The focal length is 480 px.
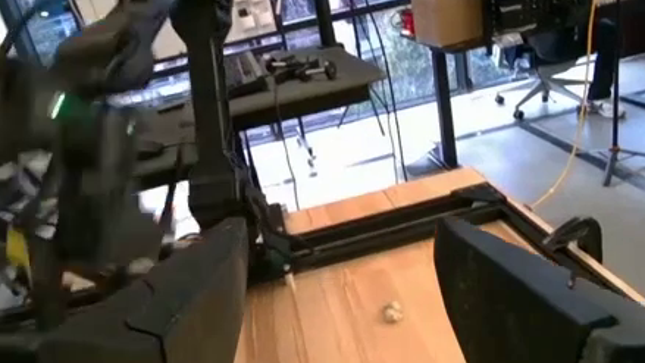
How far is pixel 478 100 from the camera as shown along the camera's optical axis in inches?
143.12

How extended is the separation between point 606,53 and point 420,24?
1.062 metres

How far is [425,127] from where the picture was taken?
11.134 ft

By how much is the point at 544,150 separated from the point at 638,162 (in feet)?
1.527

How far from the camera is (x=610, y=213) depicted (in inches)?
83.72

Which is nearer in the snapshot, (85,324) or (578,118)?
(85,324)

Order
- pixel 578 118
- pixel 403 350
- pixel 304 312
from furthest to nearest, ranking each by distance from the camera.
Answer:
pixel 578 118
pixel 304 312
pixel 403 350

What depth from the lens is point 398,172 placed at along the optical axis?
2.900m

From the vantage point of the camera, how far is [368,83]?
1020mm

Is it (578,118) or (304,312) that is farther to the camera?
(578,118)

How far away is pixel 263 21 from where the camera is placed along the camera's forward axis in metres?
3.080

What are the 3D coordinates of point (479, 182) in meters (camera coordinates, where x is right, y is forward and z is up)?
(0.245, 0.755, -0.001)

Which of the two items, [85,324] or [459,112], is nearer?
[85,324]

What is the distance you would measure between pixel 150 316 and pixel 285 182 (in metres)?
3.025

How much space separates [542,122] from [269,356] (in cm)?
308.8

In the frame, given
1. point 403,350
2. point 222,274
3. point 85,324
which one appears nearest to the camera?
point 85,324

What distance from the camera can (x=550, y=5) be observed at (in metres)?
2.132

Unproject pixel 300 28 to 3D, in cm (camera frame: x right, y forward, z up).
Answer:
(-15.3, 323.7, 106.1)

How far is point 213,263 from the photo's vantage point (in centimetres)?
8.0

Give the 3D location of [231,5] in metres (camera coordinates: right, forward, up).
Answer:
(-0.122, 0.619, 0.237)

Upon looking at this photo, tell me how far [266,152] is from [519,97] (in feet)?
6.254

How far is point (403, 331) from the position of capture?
0.530 meters

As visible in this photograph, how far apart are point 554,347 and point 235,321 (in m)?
0.056
